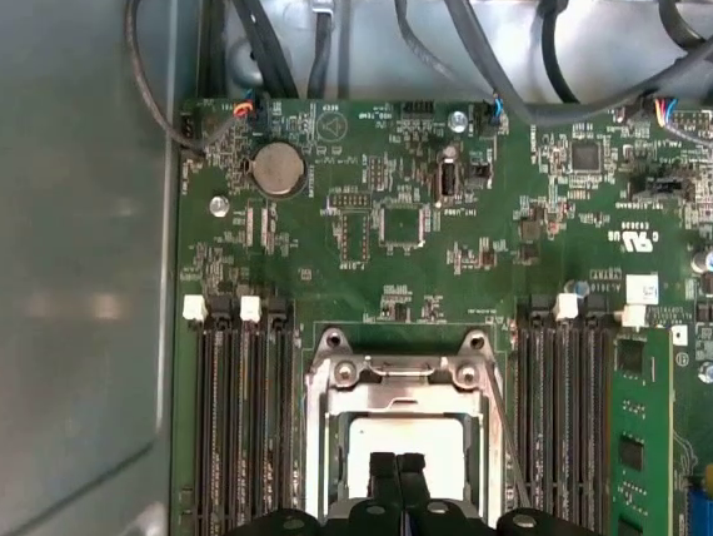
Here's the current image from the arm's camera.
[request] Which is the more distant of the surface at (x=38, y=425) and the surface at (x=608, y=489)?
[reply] The surface at (x=608, y=489)
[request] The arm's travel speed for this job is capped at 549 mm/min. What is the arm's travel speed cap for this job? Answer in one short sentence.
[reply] The travel speed cap is 549 mm/min.
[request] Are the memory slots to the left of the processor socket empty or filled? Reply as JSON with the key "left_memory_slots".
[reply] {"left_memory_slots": "empty"}
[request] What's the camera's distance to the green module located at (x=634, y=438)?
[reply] About 17.0 cm
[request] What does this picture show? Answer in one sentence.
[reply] A black gripper is positioned over a green computer motherboard in a metal case, with a processor socket in the middle, long memory slots on either side and cables along the top.
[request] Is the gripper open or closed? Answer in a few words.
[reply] It looks closed.
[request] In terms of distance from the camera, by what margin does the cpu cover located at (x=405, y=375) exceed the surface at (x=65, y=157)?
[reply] About 5.5 cm
